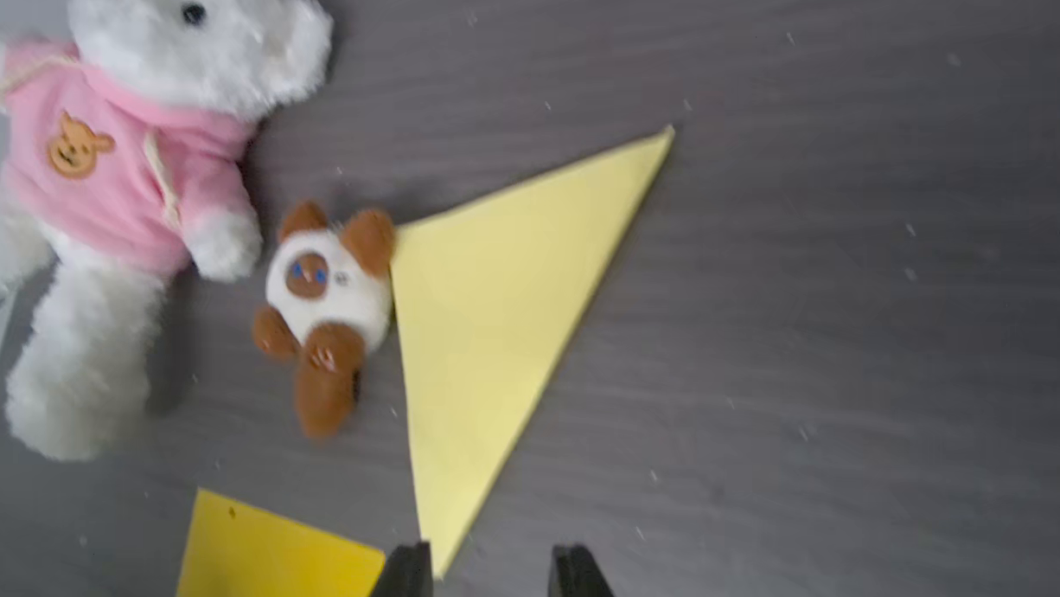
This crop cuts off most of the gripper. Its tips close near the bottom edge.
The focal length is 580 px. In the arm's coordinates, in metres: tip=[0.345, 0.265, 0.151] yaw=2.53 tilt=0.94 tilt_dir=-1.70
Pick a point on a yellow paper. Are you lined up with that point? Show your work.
Yellow paper: at (499, 266)
Where the gripper would land if lowered straight down: (711, 514)
Offset right in the image ≈ -0.079 m
Offset up in the image ≈ 0.092 m
Image right, in the arm's axes = (cos(yaw), sin(yaw)) = (cos(2.53), sin(2.53)) = (-0.819, 0.574)
Image up, in the arm's axes = (-sin(yaw), cos(yaw)) = (-0.574, -0.819)
Move = offset right · image right + offset up · image up = -0.079 · (-0.819, 0.574) + 0.092 · (-0.574, -0.819) = (0.012, -0.121) m
Target = tip + move = (0.345, 0.265) + (0.012, -0.121) = (0.357, 0.144) m
Distance to move = √(0.012² + (-0.121)²) = 0.122 m
Lined up (within 0.02 m)? 0.122 ≥ 0.02, so no
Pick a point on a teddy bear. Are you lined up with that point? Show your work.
Teddy bear: at (136, 108)
Where the gripper would land if lowered straight down: (711, 514)
Offset right in the image ≈ -0.282 m
Offset up in the image ≈ 0.193 m
Image right, in the arm's axes = (cos(yaw), sin(yaw)) = (cos(2.53), sin(2.53)) = (-0.819, 0.574)
Image up, in the arm's axes = (-sin(yaw), cos(yaw)) = (-0.574, -0.819)
Move = offset right · image right + offset up · image up = -0.282 · (-0.819, 0.574) + 0.193 · (-0.574, -0.819) = (0.120, -0.320) m
Target = tip + move = (0.345, 0.265) + (0.120, -0.320) = (0.465, -0.055) m
Distance to move = √(0.120² + (-0.320)²) = 0.342 m
Lined up (within 0.02 m)? 0.342 ≥ 0.02, so no
